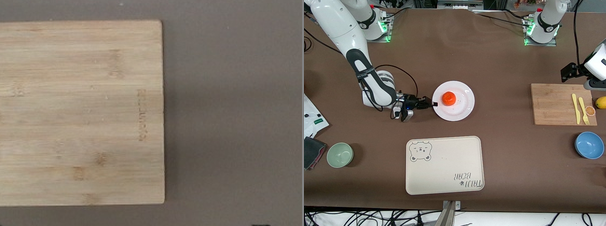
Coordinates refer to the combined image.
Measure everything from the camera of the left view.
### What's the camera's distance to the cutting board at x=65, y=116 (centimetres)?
roughly 53.0 centimetres

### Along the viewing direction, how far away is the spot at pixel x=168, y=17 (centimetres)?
roughly 50.9 centimetres

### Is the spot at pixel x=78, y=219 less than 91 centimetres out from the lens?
yep

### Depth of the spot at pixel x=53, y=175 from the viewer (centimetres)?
roughly 55.1 centimetres

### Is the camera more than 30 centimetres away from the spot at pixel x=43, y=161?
yep

